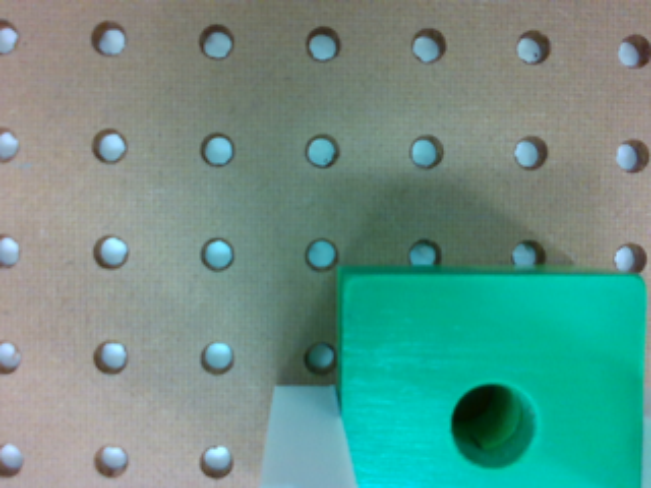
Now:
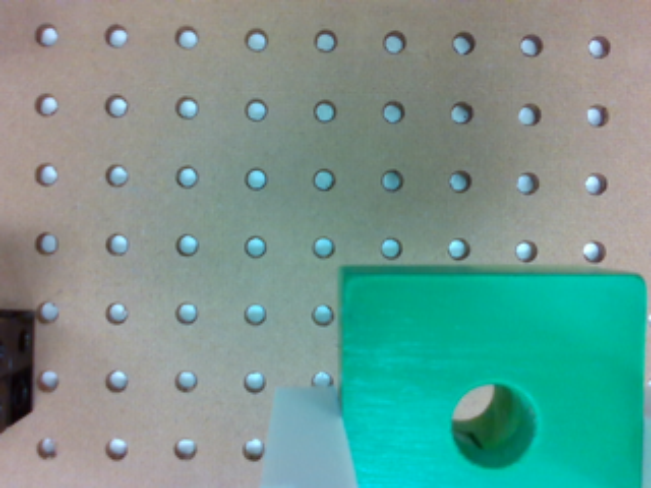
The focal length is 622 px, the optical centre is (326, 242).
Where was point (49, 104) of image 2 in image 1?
out of view
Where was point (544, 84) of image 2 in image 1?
out of view
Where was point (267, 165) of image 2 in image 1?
[234, 129]
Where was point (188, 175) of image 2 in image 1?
[111, 144]
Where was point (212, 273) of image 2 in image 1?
[150, 295]
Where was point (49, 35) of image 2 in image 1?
out of view
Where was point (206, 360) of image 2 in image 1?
[142, 429]
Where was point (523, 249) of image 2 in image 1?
[628, 256]
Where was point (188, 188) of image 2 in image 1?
[111, 163]
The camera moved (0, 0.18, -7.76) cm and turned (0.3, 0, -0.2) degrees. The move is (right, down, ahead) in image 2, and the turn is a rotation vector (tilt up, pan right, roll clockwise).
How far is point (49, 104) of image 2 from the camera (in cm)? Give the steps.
Match in image 1: out of view, so can't triangulate
Depth by eye ≈ 22.2 cm
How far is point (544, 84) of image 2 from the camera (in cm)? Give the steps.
Match in image 1: out of view, so can't triangulate
Depth by eye ≈ 22.4 cm
